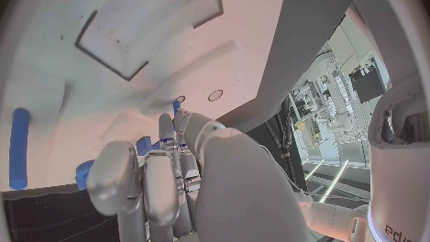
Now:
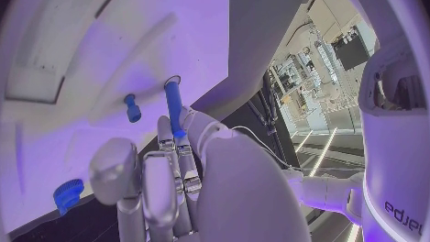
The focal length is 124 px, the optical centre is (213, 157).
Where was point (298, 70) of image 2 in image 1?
[314, 97]
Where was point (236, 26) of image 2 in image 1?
[272, 58]
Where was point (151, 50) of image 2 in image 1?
[209, 65]
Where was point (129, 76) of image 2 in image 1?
[187, 81]
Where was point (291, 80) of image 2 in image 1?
[306, 106]
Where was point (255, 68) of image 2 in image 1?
[278, 93]
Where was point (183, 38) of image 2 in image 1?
[233, 62]
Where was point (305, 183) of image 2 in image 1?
[314, 208]
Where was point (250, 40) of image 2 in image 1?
[280, 70]
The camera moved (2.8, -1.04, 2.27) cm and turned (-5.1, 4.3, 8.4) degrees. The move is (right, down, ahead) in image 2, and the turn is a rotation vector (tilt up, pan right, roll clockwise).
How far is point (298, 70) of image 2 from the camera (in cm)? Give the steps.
Match in image 1: (314, 97)
Lens distortion: too large to triangulate
Estimated depth ≈ 238.7 cm
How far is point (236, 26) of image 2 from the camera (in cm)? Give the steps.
Match in image 1: (272, 58)
Lens distortion: too large to triangulate
Estimated depth ≈ 11.4 cm
